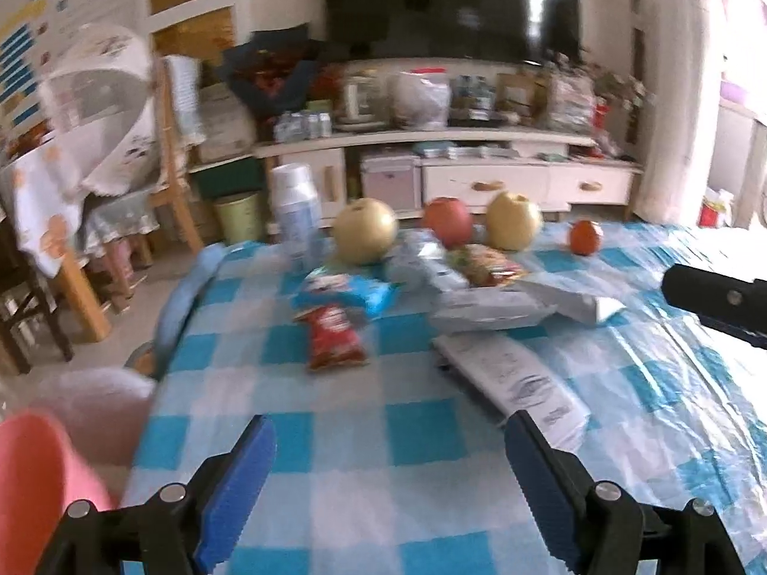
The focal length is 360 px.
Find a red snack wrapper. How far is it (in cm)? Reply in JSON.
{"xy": [334, 341], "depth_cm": 31.3}
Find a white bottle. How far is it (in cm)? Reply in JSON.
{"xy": [294, 199], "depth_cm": 38.5}
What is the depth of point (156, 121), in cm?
92.2
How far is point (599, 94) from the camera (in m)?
1.31
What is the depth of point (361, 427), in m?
0.27
